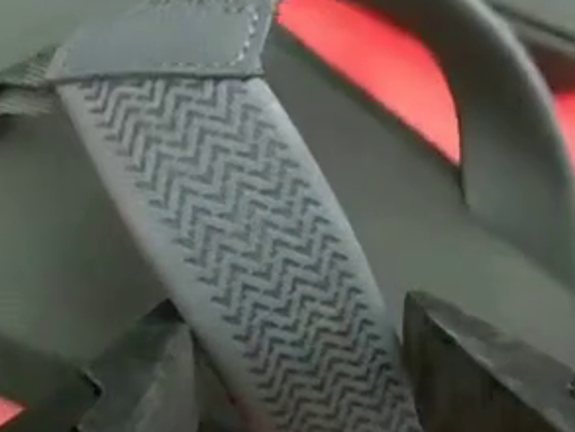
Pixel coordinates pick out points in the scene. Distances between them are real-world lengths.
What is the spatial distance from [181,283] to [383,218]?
8.1 centimetres

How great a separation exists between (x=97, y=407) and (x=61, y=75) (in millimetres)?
47

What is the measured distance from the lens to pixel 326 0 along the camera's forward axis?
0.18 metres

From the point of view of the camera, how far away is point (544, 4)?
0.18m

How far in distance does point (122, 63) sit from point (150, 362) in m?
0.04

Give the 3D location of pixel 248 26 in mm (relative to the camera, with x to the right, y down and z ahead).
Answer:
(-5, -26, 86)

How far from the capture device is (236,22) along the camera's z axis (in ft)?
0.28

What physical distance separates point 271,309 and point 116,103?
0.04 meters

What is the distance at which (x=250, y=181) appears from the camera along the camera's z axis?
0.283 ft

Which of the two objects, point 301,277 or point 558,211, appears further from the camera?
point 558,211

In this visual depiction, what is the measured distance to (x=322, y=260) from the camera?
3.52 inches

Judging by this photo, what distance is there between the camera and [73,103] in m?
0.09

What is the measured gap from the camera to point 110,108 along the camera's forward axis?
0.280ft

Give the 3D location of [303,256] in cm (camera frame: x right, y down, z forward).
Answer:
(0.2, 0.6, 8.9)

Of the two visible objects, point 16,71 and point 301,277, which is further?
point 16,71

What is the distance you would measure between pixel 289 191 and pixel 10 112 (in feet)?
0.28

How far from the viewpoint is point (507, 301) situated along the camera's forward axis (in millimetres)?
158

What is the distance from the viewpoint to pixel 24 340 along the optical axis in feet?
0.43

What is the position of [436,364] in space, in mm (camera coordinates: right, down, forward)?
(21, 21, 92)

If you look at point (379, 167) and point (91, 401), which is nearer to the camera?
point (91, 401)

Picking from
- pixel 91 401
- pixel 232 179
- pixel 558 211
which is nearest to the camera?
pixel 91 401

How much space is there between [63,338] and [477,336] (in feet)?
0.28

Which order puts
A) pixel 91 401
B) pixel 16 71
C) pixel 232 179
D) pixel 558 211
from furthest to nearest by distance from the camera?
pixel 558 211 > pixel 16 71 > pixel 232 179 > pixel 91 401
